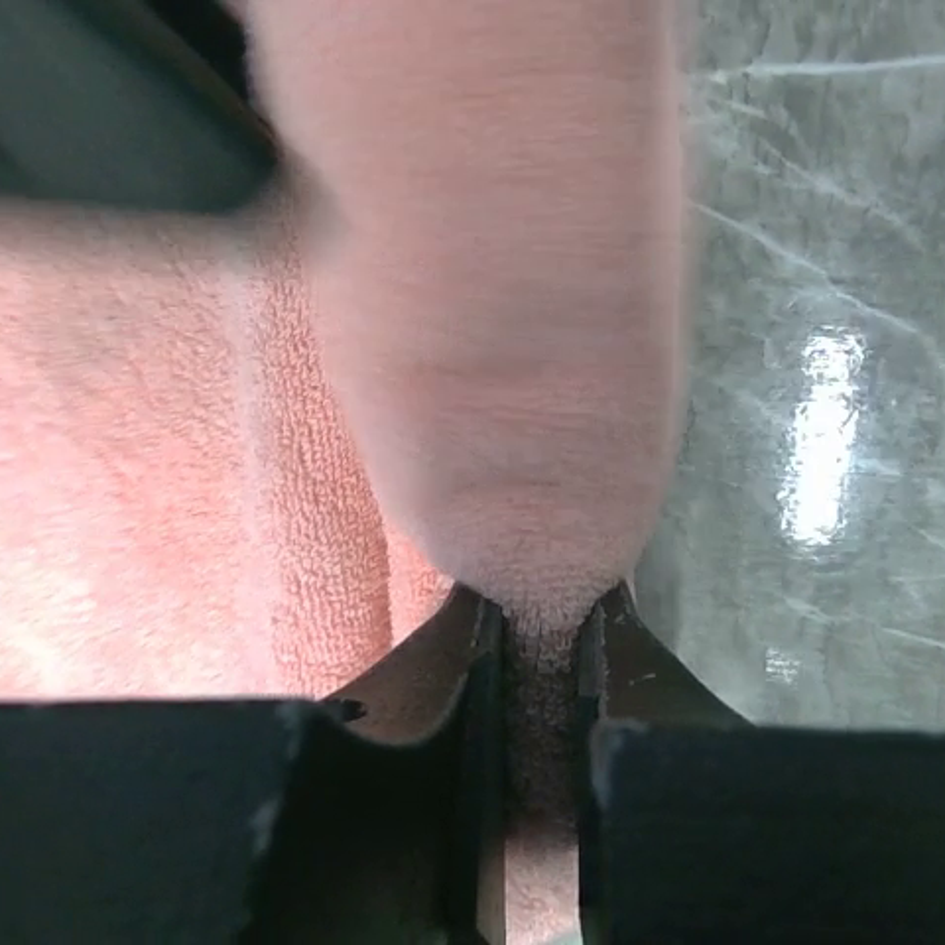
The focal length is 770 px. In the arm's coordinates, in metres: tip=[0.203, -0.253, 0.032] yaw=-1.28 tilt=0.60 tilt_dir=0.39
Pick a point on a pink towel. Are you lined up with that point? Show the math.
Pink towel: pixel (438, 339)
Spot straight below the gripper: (559, 569)
Gap right in the image ≈ -0.025 m
Gap up in the image ≈ 0.042 m
Image right, in the arm's axes = (cos(yaw), sin(yaw)) = (cos(-1.28), sin(-1.28)) = (0.287, -0.958)
Image up, in the arm's axes = (-sin(yaw), cos(yaw)) = (0.958, 0.287)
Move = gap right · image right + gap up · image up = -0.025 · (0.287, -0.958) + 0.042 · (0.958, 0.287) = (0.033, 0.036) m
Target = tip + move = (0.203, -0.253) + (0.033, 0.036) = (0.236, -0.217) m
Distance to move = √(0.033² + 0.036²) = 0.049 m
Lined up (within 0.02 m)? 0.049 ≥ 0.02, so no
